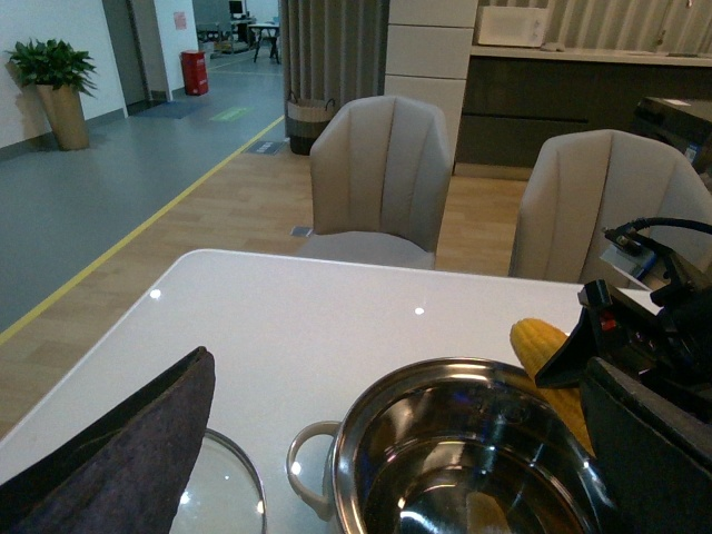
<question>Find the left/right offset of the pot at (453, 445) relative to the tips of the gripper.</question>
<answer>3.2 in to the right.</answer>
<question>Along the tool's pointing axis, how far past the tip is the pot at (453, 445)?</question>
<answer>~7.8 in.</answer>
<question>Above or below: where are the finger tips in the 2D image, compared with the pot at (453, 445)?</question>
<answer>Above.</answer>
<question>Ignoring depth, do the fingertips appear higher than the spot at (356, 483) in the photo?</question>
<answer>Yes.</answer>
